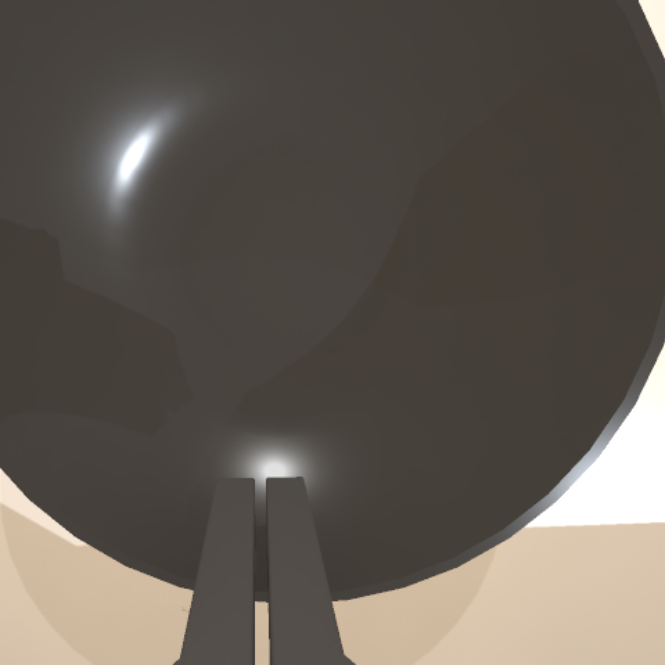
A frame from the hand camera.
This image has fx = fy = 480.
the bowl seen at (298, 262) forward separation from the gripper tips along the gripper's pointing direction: 4.2 cm
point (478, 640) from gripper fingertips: 12.6 cm
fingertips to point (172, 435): 2.6 cm left, 0.5 cm up and 2.5 cm forward
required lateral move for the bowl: right
